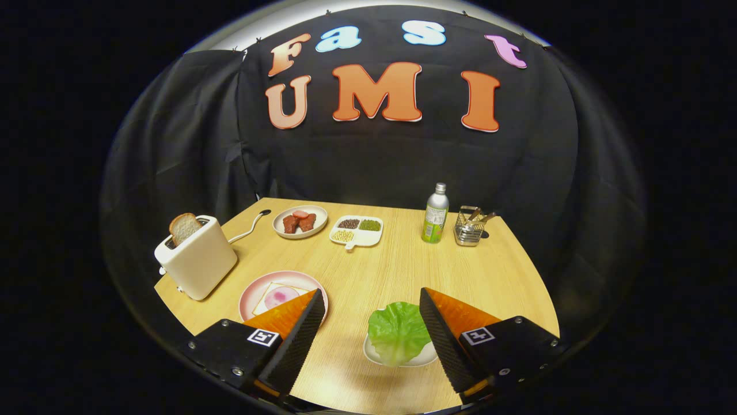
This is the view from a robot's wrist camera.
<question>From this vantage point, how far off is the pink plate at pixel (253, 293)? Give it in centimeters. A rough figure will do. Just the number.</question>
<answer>32</answer>
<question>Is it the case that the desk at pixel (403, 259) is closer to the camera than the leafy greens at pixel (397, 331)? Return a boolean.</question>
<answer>false</answer>
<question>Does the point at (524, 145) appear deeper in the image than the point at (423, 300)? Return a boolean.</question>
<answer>true</answer>
